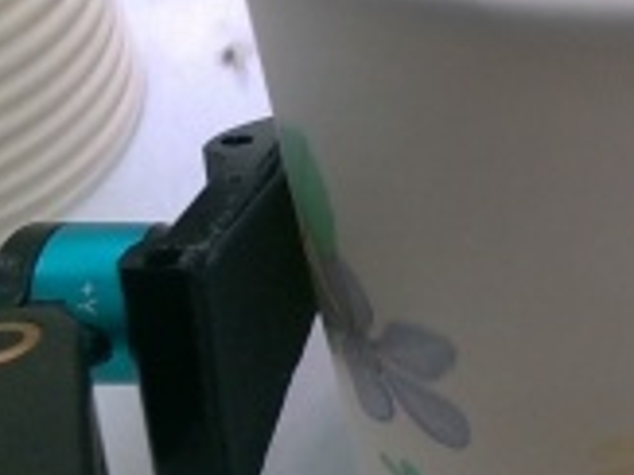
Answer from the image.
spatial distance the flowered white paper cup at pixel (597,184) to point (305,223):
0.031 meters
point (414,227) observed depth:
0.066 meters
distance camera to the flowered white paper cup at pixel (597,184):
0.062 meters
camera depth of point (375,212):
0.068 meters
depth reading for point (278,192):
0.087 meters
